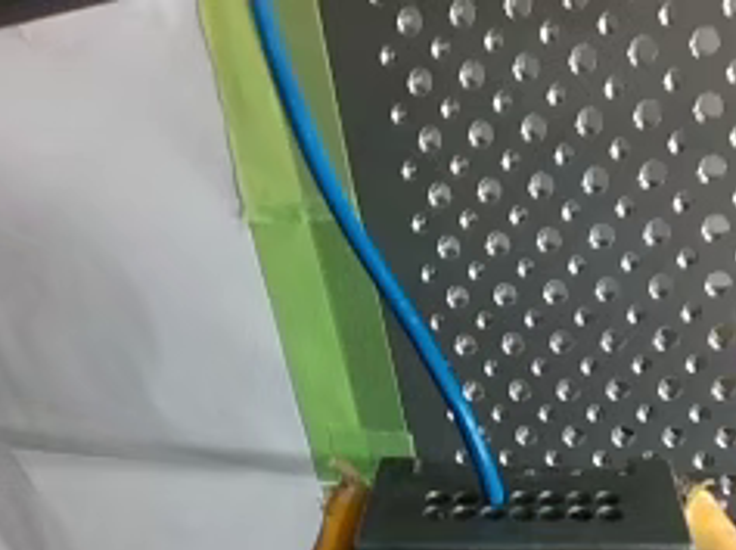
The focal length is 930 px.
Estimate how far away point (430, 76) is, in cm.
33.2
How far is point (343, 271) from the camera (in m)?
0.375
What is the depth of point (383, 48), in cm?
33.3
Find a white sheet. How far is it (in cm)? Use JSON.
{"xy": [45, 312], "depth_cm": 44.4}
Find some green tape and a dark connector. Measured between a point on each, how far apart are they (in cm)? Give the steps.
Green tape: pixel (315, 281), depth: about 38.1 cm
Dark connector: pixel (520, 539), depth: about 11.9 cm
Offset in the image plane: about 10.3 cm
Depth offset = 38.1 - 11.9 = 26.2 cm
Total distance = sqrt(offset in the image plane^2 + depth offset^2) = sqrt(10.3^2 + 26.2^2) = 28.2 cm
